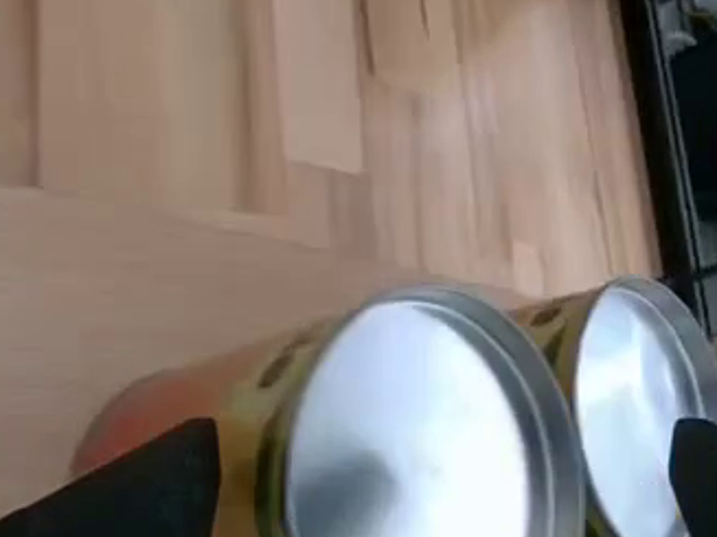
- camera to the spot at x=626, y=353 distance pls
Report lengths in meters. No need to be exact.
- 0.17 meters
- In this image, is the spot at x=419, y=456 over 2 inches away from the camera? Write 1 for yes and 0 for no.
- 1
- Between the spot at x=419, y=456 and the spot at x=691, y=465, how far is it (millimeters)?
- 49 millimeters
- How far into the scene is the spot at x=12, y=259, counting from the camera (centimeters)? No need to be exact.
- 18 centimeters
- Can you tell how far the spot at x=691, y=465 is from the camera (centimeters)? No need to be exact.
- 10 centimeters
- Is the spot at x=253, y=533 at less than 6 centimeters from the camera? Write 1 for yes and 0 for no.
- 0
